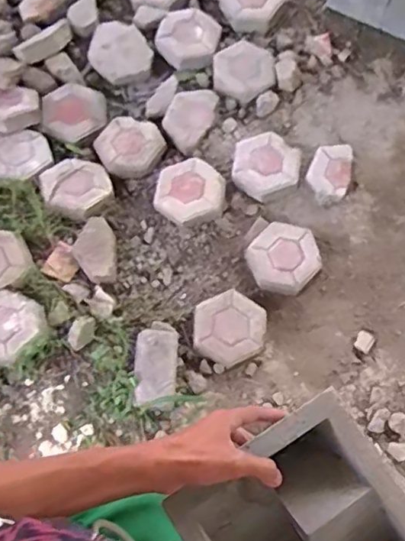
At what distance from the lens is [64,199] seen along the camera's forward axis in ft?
5.492

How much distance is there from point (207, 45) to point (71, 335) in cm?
106.7

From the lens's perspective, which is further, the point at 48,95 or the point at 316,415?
the point at 48,95

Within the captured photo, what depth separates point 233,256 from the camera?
1681 mm

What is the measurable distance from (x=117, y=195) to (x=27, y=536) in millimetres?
1467

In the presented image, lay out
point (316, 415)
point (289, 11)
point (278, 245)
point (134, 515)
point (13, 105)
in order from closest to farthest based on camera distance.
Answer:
point (316, 415) → point (134, 515) → point (278, 245) → point (13, 105) → point (289, 11)

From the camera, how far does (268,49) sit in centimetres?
192.7

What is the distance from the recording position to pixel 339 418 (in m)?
0.528

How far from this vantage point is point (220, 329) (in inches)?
61.05

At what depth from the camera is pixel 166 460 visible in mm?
478

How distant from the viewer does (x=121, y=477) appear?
46.9cm

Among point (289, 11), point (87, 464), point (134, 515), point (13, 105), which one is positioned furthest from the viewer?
point (289, 11)

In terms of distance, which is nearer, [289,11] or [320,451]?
[320,451]

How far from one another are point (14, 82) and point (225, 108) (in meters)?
0.641

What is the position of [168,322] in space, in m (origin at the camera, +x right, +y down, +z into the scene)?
(-0.092, 0.150, 1.574)

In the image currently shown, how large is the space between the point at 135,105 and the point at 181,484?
1571 millimetres

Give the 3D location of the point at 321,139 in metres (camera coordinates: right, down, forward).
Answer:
(0.375, -0.398, 1.824)

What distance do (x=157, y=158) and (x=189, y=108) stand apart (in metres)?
0.195

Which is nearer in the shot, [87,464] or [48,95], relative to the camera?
[87,464]

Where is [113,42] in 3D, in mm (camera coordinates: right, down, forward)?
(-273, -700, 1928)

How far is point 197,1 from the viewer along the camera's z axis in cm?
205.5

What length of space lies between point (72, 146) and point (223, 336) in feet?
2.499

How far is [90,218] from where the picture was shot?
5.498ft
